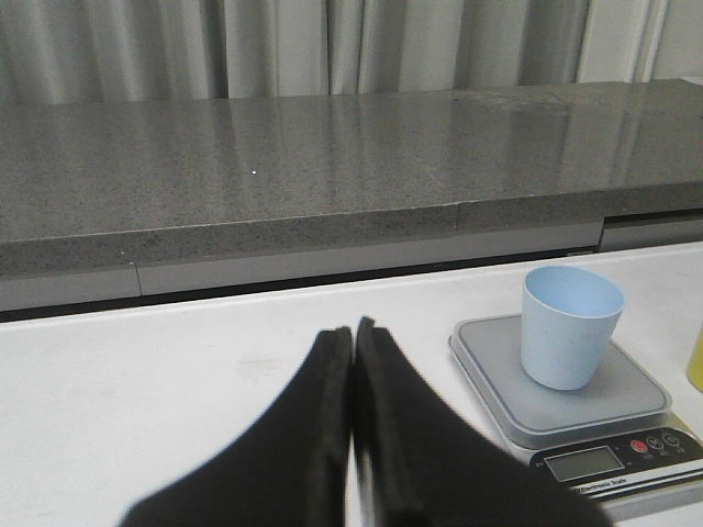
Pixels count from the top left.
Before I go further, how long is the cup @ [572, 304]? Answer in cm. Just the number.
Answer: 10.0
